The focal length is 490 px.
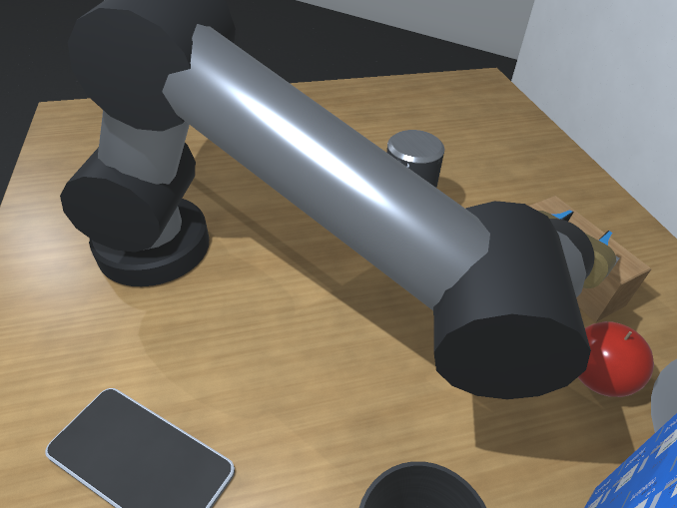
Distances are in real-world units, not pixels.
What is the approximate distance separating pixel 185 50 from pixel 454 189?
442 millimetres

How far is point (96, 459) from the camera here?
1.349 feet

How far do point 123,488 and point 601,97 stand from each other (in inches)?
33.59

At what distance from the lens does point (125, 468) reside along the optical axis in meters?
0.406

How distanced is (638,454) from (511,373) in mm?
113

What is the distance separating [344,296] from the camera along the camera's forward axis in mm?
550

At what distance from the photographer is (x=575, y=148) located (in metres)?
0.783

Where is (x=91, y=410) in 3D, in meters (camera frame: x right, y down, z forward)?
(-0.219, 0.139, 0.441)

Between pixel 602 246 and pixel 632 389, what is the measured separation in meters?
0.136

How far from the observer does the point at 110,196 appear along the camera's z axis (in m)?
0.471

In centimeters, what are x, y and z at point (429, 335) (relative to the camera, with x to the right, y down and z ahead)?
(9.8, 8.7, 51.5)

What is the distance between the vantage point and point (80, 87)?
2.174 meters

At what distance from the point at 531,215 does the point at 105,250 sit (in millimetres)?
443

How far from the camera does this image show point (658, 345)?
0.513 metres

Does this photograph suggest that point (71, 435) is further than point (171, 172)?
No

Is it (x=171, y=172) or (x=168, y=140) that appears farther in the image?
(x=171, y=172)

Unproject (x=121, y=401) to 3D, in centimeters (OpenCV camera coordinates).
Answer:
(-19.5, 13.3, 44.8)

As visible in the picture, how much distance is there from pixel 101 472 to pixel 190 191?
38.0 cm

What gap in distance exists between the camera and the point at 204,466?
40.8 cm

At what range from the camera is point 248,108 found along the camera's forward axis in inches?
14.03
